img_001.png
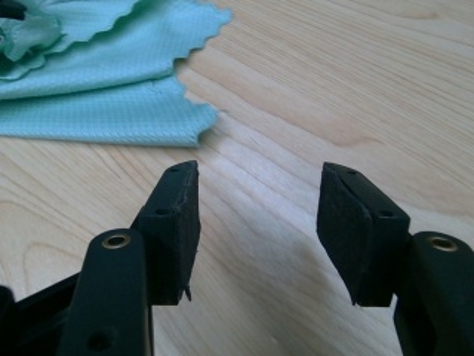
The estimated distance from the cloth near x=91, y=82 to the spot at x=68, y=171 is 2 inches.
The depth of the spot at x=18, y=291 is 5 inches.
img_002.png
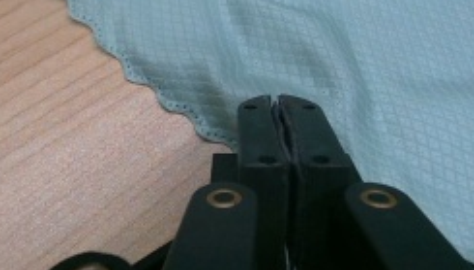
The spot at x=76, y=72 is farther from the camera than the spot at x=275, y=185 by 2 inches.
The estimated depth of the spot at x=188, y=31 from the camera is 5 inches.
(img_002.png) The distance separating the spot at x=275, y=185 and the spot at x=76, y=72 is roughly 3 inches.
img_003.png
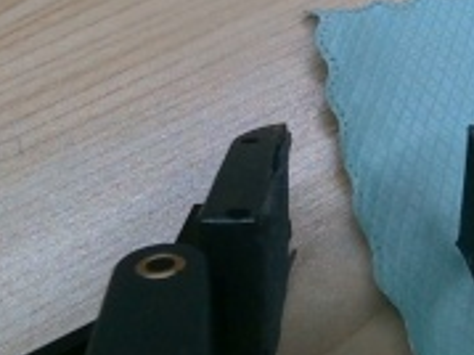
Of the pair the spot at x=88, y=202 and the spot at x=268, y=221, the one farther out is the spot at x=88, y=202.
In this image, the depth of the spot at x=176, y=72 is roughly 5 inches.
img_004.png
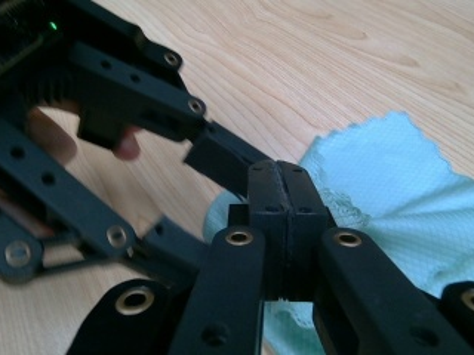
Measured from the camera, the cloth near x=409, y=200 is 7 inches away.
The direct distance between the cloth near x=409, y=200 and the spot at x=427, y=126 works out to 2 inches.
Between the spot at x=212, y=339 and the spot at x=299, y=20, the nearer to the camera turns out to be the spot at x=212, y=339.
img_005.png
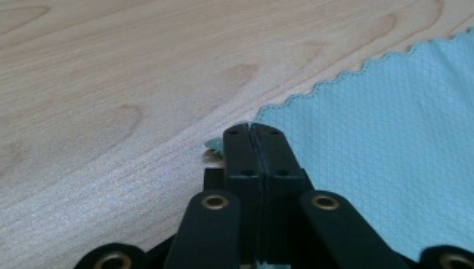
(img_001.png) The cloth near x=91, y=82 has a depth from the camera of 6 inches.
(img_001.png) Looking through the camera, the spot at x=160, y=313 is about 4 inches away.
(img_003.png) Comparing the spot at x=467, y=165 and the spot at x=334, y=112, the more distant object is the spot at x=334, y=112.
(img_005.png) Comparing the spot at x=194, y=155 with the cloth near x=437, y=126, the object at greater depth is the cloth near x=437, y=126.
